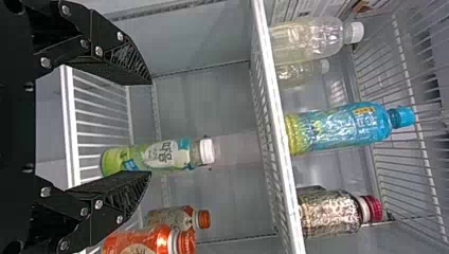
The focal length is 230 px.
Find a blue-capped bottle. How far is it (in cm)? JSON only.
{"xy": [357, 124], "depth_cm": 32.7}
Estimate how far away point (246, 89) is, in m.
0.655
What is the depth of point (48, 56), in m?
0.104
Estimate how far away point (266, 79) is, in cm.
29.5
